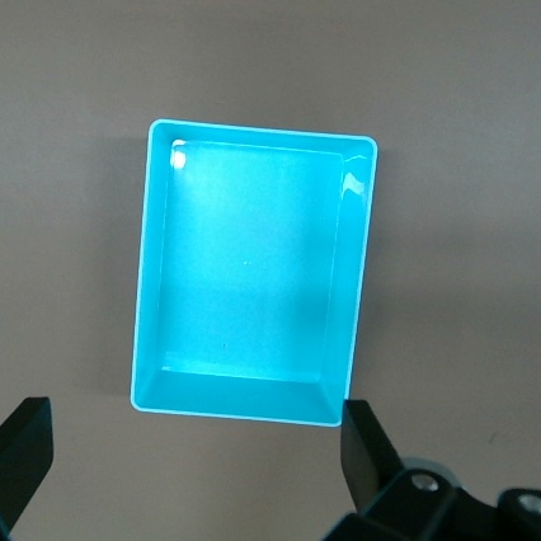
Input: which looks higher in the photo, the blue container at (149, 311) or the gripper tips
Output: The blue container at (149, 311).
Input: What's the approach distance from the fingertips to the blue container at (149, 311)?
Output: 0.424 m.
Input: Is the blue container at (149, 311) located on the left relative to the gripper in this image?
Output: Yes.
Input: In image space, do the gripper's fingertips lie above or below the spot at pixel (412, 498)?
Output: Above.
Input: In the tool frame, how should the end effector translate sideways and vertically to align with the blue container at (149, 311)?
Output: Left by 0.084 m, down by 0.059 m.
